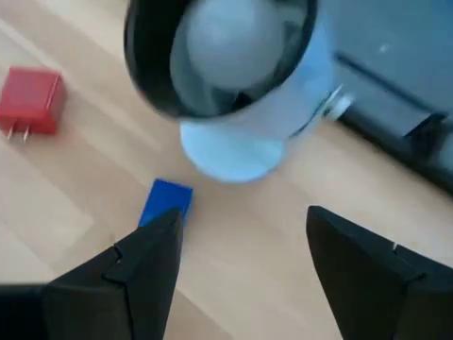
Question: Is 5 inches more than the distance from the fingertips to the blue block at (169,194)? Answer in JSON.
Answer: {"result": false}

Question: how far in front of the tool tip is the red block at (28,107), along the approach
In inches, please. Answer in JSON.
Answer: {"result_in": 6.7}

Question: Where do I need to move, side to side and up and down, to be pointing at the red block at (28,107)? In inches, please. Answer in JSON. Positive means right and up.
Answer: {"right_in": -7.0, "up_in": 0.5}

